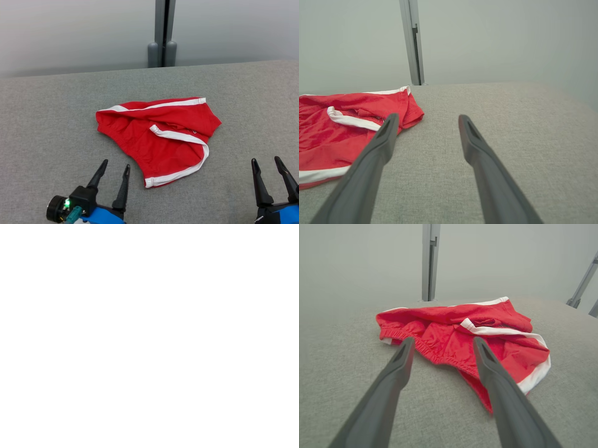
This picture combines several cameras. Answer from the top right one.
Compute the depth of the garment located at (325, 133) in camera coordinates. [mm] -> ~227 mm.
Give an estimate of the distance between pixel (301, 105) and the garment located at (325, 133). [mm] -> ~117 mm.
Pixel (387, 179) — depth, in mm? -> ~181 mm.
